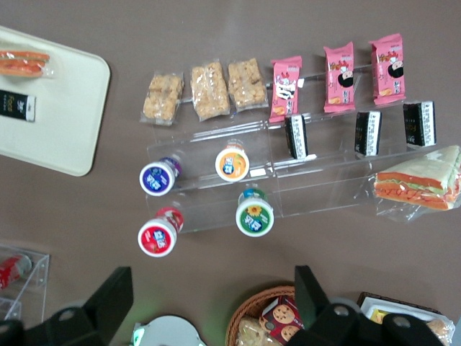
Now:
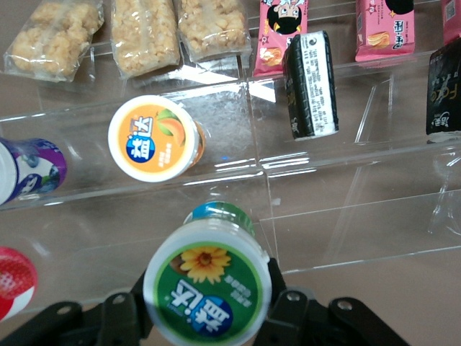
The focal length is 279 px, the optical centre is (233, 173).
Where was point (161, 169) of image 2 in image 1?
[236, 176]
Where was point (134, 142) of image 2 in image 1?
[225, 166]
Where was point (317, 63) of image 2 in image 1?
[298, 128]
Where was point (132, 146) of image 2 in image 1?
[225, 168]
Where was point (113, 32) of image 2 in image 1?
[193, 93]
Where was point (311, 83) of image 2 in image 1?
[296, 137]
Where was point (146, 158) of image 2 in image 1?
[230, 172]
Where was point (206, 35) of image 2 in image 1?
[245, 99]
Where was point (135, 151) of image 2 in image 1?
[226, 170]
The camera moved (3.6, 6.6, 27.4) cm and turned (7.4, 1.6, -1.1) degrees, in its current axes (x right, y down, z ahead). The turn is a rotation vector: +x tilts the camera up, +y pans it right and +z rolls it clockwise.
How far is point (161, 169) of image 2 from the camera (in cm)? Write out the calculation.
Match in image 1: (236, 176)
Lens distortion: small
With the camera's turn undone = (236, 176) rotated by (-7.4, -1.6, 1.1) degrees = (228, 212)
Disparity in x = 228 − 161 = 67 px
Pixels from centre = 228 − 233 = -5 px
Depth = (focal length × move right − pixels from centre × move ahead) / disparity = (279 × 3.6 − (-5) × 27.4) / 67 = (1004.4 − (-137)) / 67 = 1141.4 / 67 = 17.0 cm
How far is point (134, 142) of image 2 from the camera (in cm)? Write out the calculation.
Match in image 1: (225, 166)
Lens distortion: small
With the camera's turn undone = (225, 166) rotated by (-7.4, -1.6, 1.1) degrees = (217, 202)
Disparity in x = 217 − 134 = 83 px
Pixels from centre = 217 − 233 = -16 px
Depth = (focal length × move right − pixels from centre × move ahead) / disparity = (279 × 3.6 − (-16) × 27.4) / 83 = (1004.4 − (-438.4)) / 83 = 1442.8 / 83 = 17.4 cm
